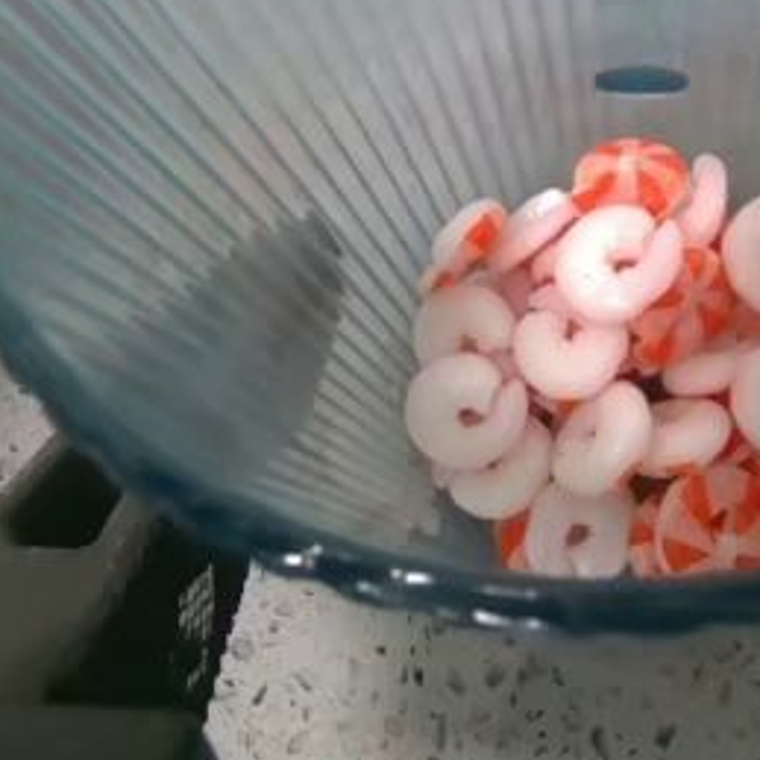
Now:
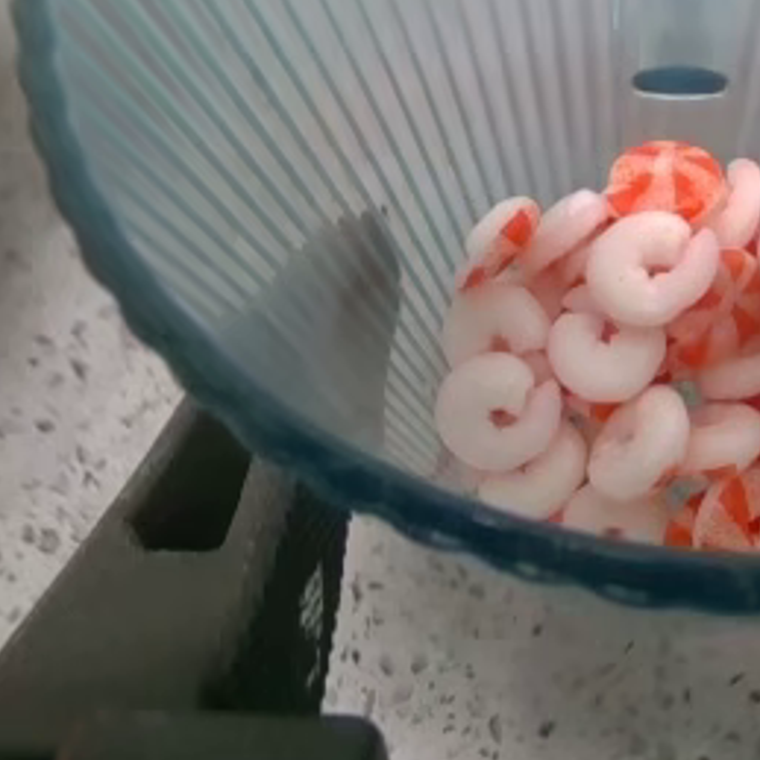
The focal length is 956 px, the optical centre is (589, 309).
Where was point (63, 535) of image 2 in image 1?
hidden
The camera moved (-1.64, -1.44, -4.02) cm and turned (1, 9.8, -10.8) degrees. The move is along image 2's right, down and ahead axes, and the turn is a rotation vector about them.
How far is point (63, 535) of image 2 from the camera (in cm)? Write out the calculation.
Same point in image 1: hidden, so can't triangulate
Depth: about 17.3 cm
